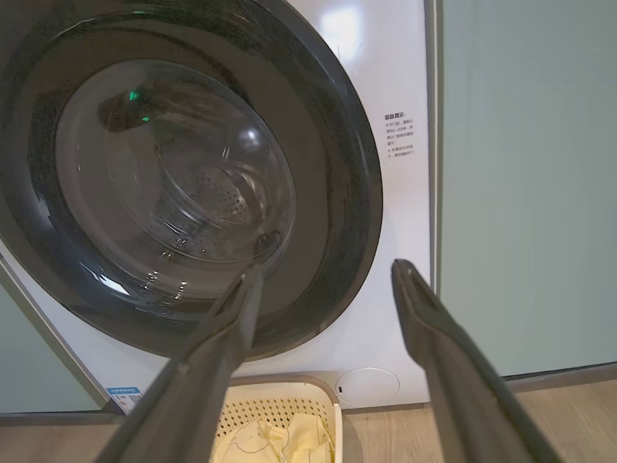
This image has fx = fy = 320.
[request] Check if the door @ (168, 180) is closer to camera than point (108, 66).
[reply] no
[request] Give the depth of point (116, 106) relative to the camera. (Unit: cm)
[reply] 35.7
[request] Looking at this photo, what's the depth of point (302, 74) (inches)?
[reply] 11.0
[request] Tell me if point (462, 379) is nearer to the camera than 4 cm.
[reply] no
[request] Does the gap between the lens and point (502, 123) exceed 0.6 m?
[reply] no
